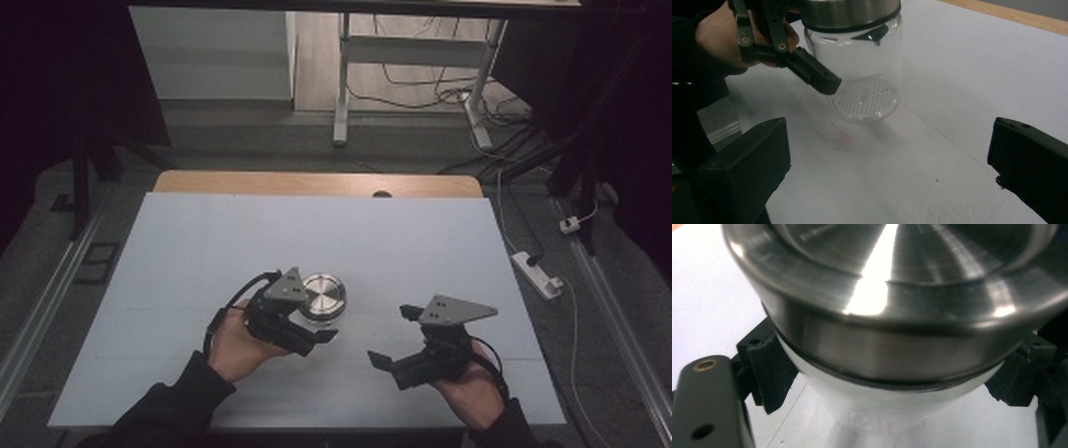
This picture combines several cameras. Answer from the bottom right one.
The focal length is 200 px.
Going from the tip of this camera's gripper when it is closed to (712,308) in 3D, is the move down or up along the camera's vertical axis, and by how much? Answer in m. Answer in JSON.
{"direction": "up", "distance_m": 0.027}

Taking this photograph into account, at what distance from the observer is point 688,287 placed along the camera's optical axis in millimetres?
241

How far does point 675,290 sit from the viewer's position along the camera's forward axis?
237 mm

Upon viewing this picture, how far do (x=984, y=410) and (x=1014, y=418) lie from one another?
26 mm

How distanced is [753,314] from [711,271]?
9.7cm

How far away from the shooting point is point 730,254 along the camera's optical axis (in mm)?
274

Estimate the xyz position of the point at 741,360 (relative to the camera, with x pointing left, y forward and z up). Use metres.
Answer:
(0.048, 0.075, -0.009)

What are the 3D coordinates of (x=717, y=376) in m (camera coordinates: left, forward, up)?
(0.048, 0.063, -0.013)

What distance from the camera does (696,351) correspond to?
0.654 feet

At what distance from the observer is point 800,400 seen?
0.586 feet

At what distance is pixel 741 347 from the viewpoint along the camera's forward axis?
0.07 m

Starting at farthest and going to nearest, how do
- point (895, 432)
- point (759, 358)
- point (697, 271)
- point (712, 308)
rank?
point (697, 271) > point (712, 308) > point (895, 432) > point (759, 358)

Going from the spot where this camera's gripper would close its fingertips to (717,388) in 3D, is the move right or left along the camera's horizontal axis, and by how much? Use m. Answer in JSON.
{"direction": "left", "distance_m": 0.050}

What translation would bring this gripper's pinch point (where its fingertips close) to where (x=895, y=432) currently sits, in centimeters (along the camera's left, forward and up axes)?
(-1.6, 6.0, -8.5)

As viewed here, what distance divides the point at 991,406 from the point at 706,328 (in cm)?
29.3

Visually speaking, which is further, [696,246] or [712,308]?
[696,246]

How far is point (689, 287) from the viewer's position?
0.791 ft

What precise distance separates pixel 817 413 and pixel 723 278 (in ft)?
0.69

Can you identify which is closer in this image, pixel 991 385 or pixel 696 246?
pixel 991 385

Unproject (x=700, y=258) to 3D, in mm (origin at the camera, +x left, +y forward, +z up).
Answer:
(225, 267, 103)

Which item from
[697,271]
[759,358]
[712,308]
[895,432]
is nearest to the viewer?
[759,358]

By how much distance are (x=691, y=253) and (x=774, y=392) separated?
0.31 meters

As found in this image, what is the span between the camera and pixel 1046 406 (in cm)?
6.7

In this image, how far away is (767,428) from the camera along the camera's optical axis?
0.544 feet

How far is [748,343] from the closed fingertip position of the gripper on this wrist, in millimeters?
60
